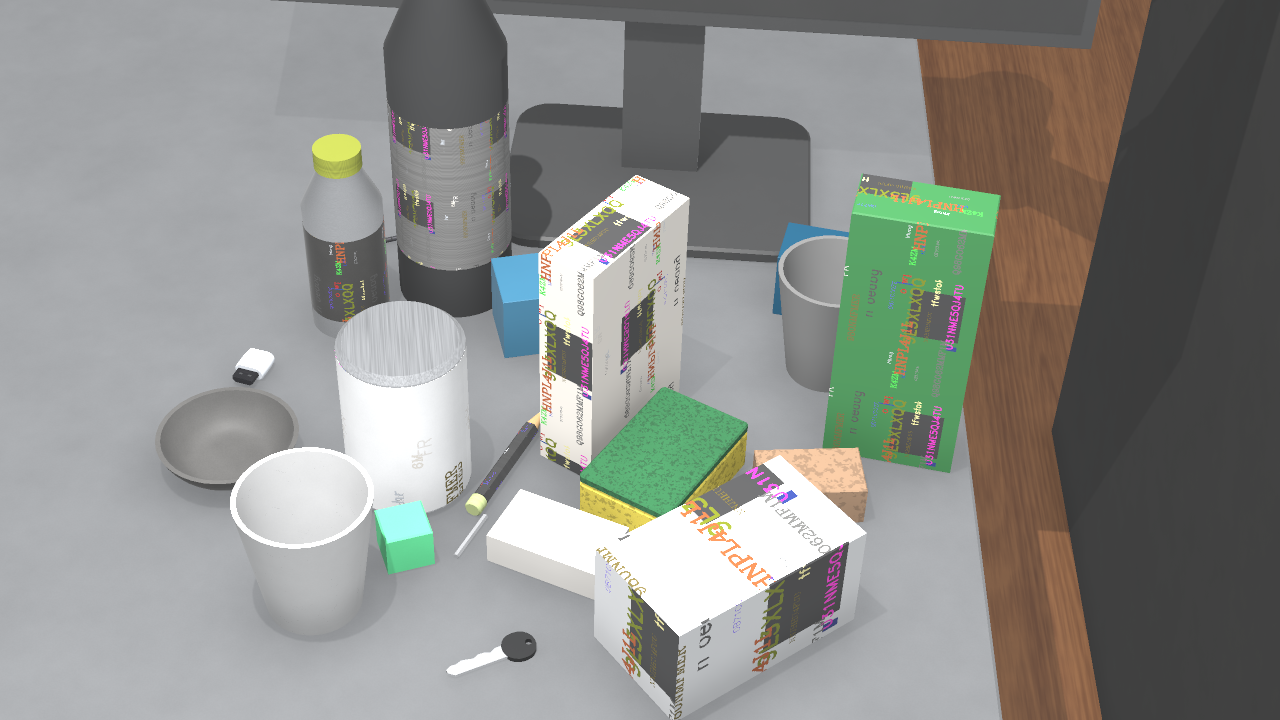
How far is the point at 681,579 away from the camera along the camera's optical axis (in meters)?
0.993

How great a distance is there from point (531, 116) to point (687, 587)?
0.540 m

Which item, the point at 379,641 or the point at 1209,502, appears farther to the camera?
the point at 1209,502

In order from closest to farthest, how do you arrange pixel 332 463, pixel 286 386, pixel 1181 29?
pixel 332 463 → pixel 286 386 → pixel 1181 29

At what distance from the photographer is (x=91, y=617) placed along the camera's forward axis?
1.056 meters

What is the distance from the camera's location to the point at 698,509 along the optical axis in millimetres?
1032

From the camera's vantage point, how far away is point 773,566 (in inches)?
39.46

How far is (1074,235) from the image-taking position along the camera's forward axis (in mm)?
2550

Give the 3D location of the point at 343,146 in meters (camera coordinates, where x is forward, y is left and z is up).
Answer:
(1.173, 0.183, 0.132)

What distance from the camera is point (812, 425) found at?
1191mm

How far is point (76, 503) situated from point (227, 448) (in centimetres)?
9.4

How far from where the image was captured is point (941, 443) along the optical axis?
1.147 metres

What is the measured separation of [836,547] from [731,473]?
0.144 m

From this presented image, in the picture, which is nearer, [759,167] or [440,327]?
[440,327]

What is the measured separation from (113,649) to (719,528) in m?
0.338

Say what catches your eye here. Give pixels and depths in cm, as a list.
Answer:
- box [550, 541]: 107.9 cm
- plug [253, 366]: 120.3 cm

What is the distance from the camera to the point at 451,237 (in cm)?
121.7

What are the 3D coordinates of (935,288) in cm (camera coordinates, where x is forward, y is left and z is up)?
(107.3, -16.7, 4.0)
